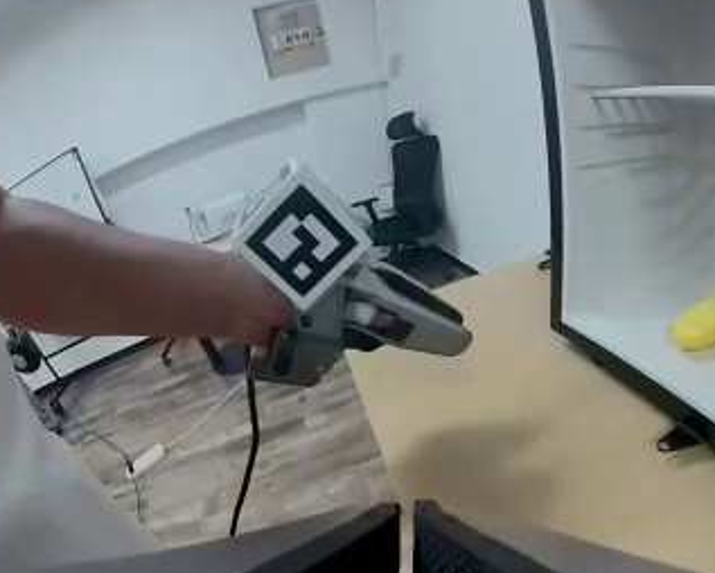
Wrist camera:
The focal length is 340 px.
The estimated depth of the surface at (197, 531) from the camera is 108 centimetres.
The distance from the camera to the surface at (104, 177) is 233 centimetres.
From where the picture was taken, the surface at (616, 260) is about 34 centimetres away.
Comparing how far the surface at (447, 565) and the surface at (461, 420) are from the camera, the nearer is the surface at (447, 565).
Measured from the camera, the surface at (348, 102) is 251 centimetres away.
The estimated distance from the surface at (348, 102) to the surface at (447, 565) is 286 centimetres.
